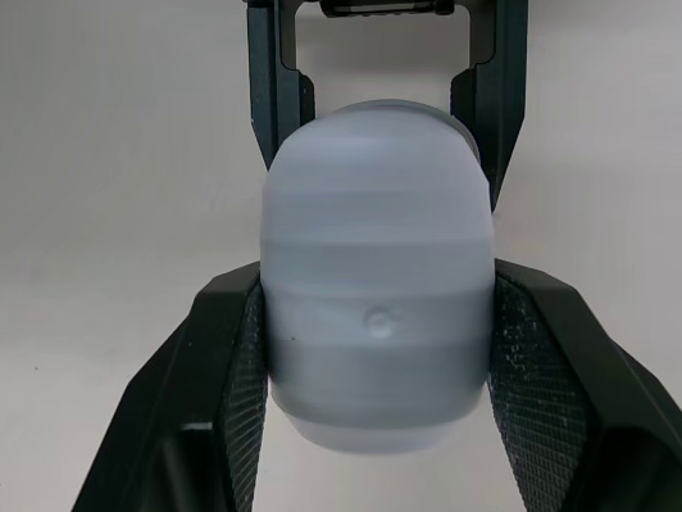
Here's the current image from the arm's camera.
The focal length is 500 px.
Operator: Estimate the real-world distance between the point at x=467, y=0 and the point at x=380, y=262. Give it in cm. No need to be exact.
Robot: 10 cm.
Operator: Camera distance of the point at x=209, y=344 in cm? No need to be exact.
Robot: 7 cm.
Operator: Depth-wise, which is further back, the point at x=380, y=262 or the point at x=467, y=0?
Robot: The point at x=467, y=0.
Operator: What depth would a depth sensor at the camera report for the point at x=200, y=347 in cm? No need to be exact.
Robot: 7 cm.
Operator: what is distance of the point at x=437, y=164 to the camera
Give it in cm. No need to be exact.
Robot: 8 cm.
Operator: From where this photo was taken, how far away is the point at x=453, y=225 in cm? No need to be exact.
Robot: 8 cm.
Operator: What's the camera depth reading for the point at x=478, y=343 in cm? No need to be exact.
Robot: 8 cm.
